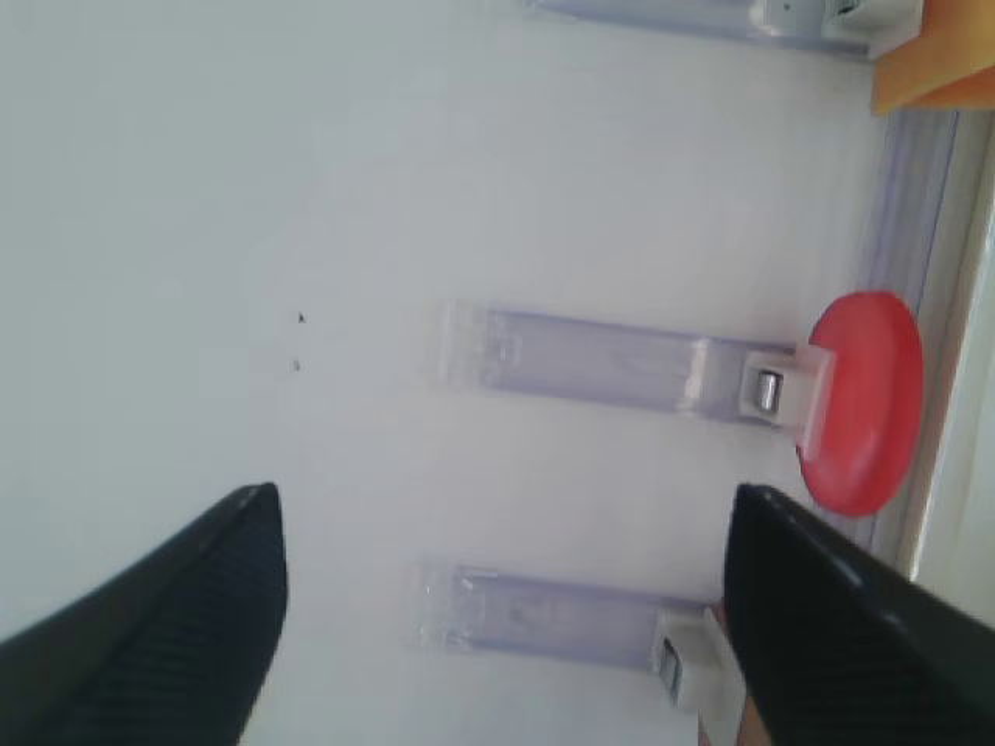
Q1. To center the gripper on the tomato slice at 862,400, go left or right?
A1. Should be right.

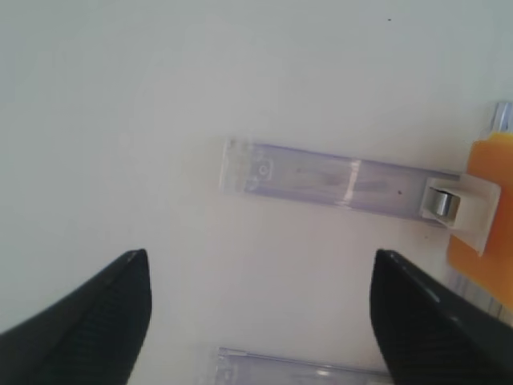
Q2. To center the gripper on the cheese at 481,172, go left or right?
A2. Should be right.

